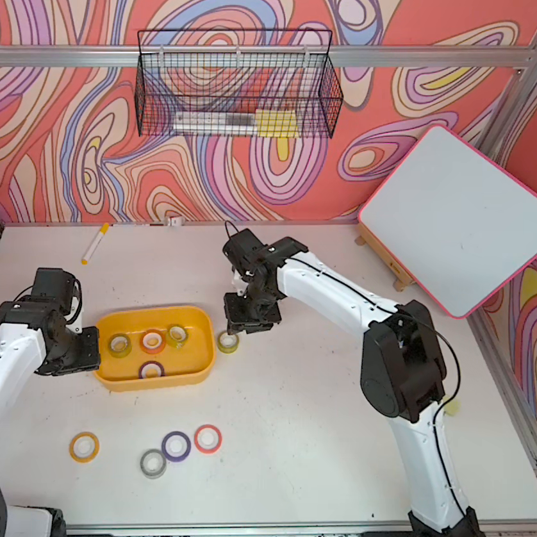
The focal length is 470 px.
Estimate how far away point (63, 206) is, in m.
1.222
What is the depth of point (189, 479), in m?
0.838
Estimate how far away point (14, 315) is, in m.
0.602
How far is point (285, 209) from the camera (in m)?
1.242
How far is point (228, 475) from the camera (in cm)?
83.5
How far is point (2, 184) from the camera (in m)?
1.167
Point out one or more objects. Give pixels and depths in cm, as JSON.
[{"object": "orange tape roll", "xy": [84, 446], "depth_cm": 86.8}, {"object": "grey clear tape roll", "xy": [152, 462], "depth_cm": 84.5}]
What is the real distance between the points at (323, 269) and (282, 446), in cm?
38.5
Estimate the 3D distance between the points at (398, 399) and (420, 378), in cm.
4.2
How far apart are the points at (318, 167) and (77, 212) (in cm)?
62.5
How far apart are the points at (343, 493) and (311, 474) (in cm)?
5.9
